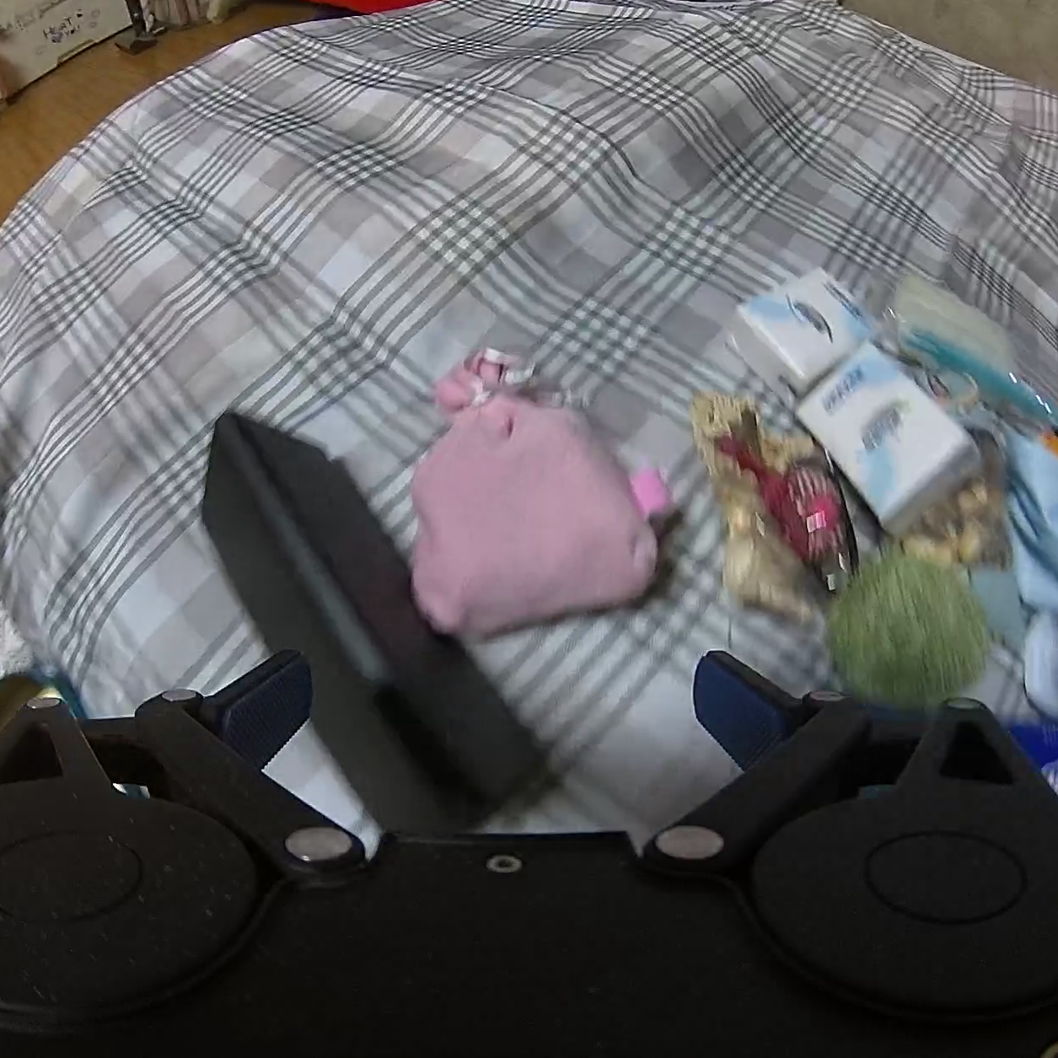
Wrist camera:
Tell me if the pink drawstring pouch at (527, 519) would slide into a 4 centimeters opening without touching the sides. No
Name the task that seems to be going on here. Sorting or picking up small items
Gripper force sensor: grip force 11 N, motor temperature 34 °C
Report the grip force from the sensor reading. The grip force is 11 N.
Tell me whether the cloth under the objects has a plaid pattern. Yes, it's plaid.
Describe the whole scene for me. A black two-fingered gripper with dark blue pads hovers over a grey and white checked cloth. A pink drawstring pouch lies near the middle beside a long black case, while white and blue packs, clear plastic packets and a fuzzy green ball are clustered on the right. A bit of wooden floor shows at the top left.
